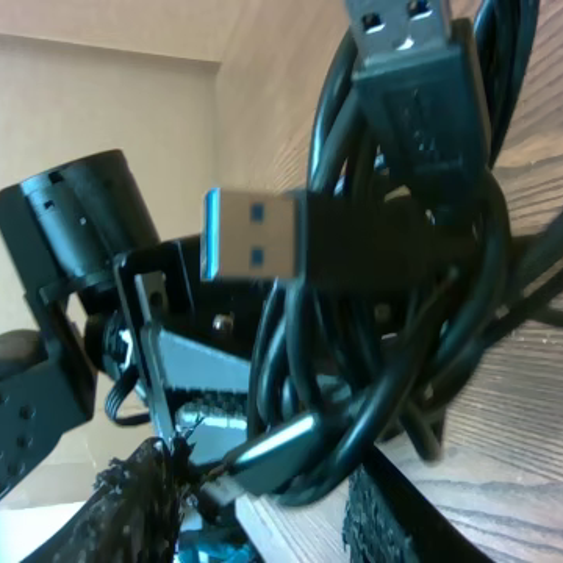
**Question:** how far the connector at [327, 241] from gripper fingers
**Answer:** 4.4 cm

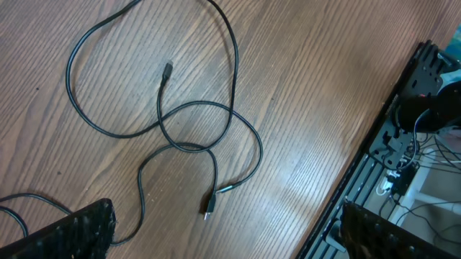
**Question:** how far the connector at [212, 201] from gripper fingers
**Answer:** 29.0 cm

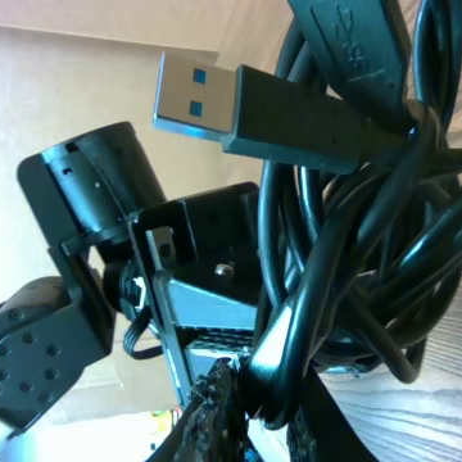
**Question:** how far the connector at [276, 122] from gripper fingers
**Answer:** 5.7 cm

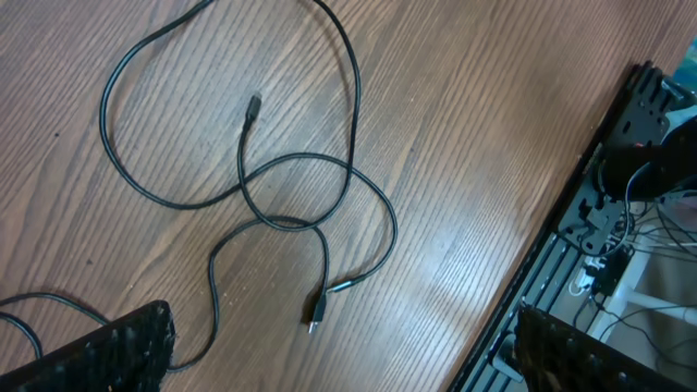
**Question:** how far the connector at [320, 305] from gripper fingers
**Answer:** 29.0 cm

